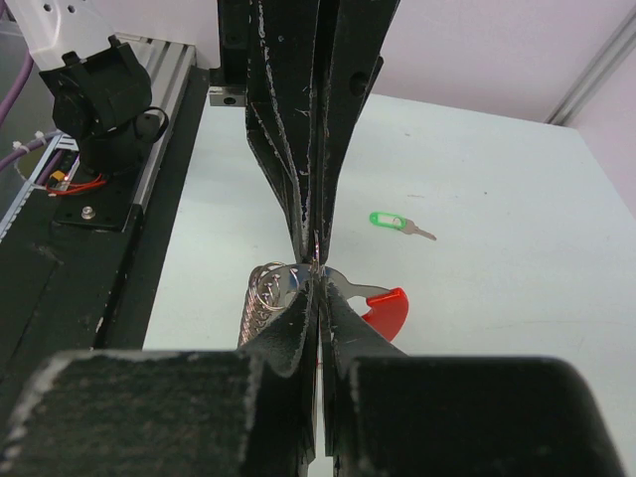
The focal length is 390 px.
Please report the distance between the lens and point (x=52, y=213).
42.1cm
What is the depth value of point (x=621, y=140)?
66.5cm
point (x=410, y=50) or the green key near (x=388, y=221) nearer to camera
The green key near (x=388, y=221)
